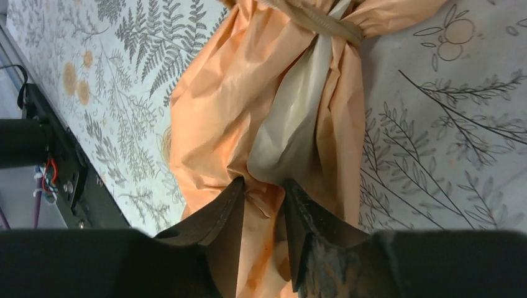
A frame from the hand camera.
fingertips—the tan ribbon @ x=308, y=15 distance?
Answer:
3.4 in
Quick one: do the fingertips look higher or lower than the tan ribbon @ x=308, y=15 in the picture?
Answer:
lower
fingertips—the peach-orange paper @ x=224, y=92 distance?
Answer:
2.2 in
